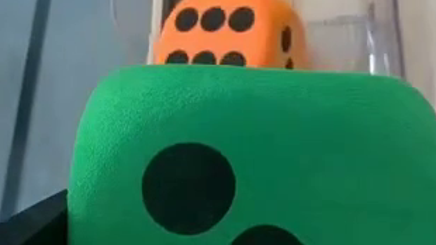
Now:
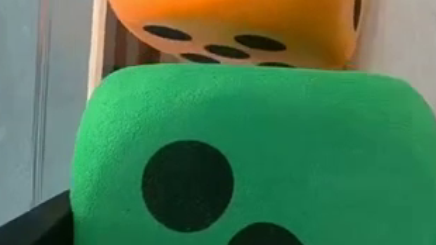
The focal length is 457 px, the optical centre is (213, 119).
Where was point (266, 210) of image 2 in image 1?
moved
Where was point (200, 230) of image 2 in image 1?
moved
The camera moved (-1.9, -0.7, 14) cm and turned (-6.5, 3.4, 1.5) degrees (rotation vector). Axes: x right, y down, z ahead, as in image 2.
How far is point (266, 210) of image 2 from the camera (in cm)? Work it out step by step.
Match in image 1: it moved, so can't triangulate
Estimated depth ≈ 8.5 cm
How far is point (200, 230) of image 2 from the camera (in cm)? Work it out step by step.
Match in image 1: it moved, so can't triangulate
Estimated depth ≈ 8.5 cm
